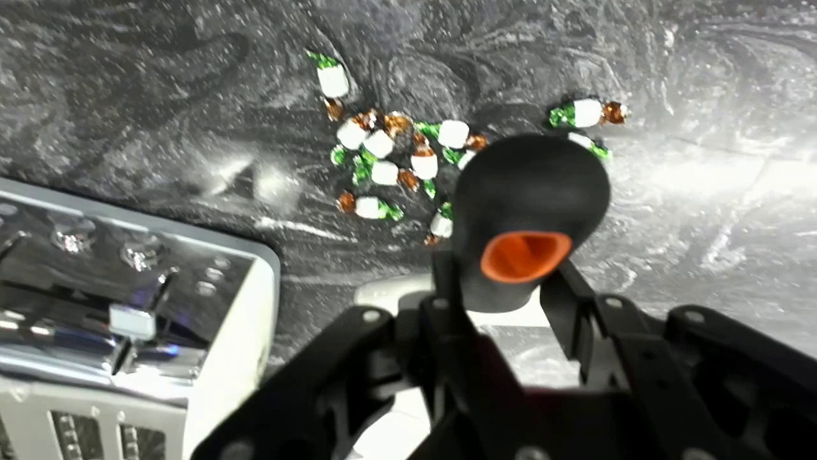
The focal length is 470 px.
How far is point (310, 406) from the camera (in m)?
0.089
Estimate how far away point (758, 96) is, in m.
0.358
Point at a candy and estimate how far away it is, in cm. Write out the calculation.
Location: (333, 78)
Endpoints: (322, 54), (339, 97)
Size in pixels = sqrt((339 - 322)^2 + (97 - 54)^2) = 46 px
Physical size: about 3.3 cm
Depth = focal length * physical size / size in pixels = 470 * 3.3 / 46 = 33.7 cm
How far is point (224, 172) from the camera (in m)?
0.422
